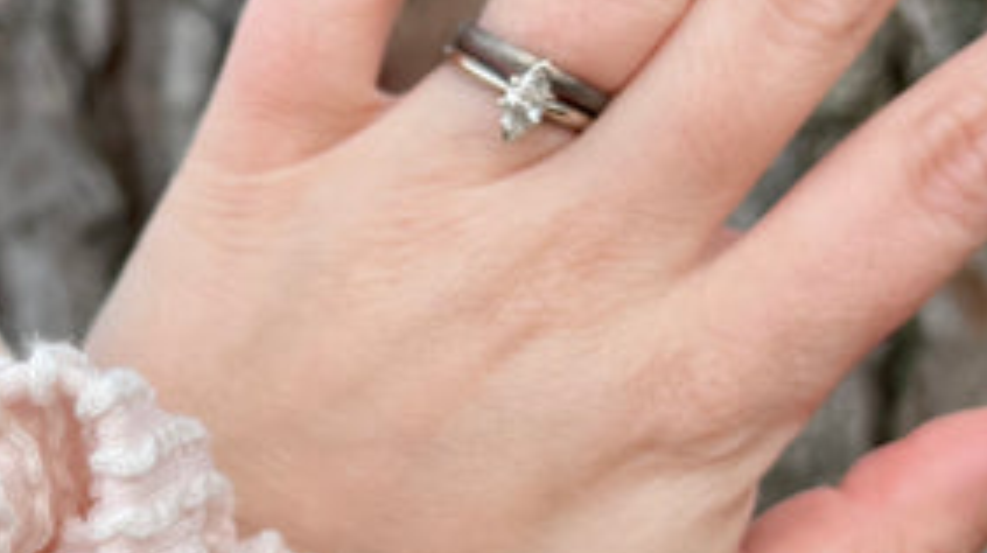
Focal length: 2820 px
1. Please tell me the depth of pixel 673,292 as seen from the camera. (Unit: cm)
From the viewpoint of this photo, pixel 673,292 is 32.4cm away.
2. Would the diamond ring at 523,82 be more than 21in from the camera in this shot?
No.
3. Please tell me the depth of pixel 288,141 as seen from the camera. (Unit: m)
Pixel 288,141 sits 0.333m from the camera.
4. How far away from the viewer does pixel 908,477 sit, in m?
Measured from the camera, pixel 908,477 is 0.337m away.
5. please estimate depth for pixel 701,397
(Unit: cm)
Pixel 701,397 is at a depth of 32.2cm.
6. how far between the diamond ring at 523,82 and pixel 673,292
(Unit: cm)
As the crow flies, the diamond ring at 523,82 to pixel 673,292 is 3.0cm.
